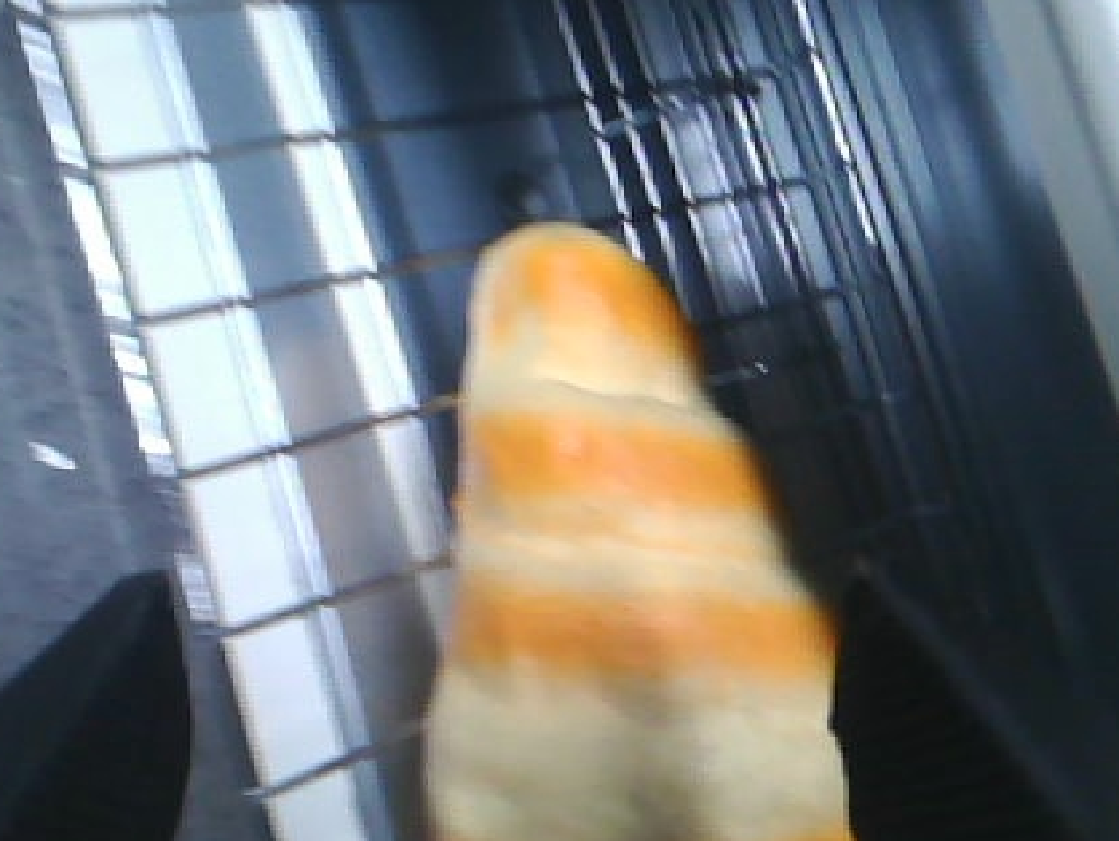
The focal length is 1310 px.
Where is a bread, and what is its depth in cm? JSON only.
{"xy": [633, 756], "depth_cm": 17.3}
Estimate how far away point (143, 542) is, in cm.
25.7
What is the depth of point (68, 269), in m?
0.259
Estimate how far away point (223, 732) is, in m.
0.240
